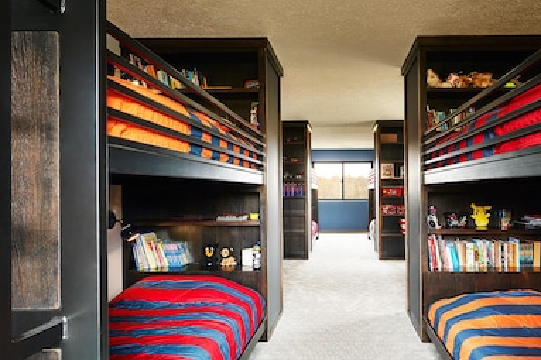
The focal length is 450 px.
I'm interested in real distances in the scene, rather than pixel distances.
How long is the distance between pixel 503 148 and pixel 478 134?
32 cm

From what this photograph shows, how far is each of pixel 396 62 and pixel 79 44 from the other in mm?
3216

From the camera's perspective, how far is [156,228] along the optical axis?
3755mm

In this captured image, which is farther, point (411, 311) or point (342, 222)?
point (342, 222)

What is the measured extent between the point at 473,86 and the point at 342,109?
110 inches

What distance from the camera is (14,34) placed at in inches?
46.4

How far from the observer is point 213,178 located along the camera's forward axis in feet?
7.53

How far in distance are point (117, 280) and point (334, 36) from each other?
2355 mm

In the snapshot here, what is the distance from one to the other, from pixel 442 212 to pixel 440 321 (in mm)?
1155

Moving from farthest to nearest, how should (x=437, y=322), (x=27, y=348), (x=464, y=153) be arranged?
(x=437, y=322) → (x=464, y=153) → (x=27, y=348)

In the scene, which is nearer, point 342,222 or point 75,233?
point 75,233

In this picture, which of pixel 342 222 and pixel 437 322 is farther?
pixel 342 222

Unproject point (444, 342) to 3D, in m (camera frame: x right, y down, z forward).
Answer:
(1.01, 0.95, 2.44)

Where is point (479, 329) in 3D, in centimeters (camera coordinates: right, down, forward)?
(108, 77, 214)

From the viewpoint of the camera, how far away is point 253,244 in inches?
142

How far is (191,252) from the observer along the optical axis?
3.72 metres

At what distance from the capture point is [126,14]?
308 centimetres

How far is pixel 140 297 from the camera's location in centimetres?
287

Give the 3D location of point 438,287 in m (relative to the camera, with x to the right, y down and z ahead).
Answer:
(1.23, 0.78, 3.09)

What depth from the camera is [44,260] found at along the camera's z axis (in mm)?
1149

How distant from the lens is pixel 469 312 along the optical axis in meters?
2.42

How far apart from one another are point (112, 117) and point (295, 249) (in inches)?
245

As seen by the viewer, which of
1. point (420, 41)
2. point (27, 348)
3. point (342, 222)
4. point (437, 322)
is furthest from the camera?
point (342, 222)
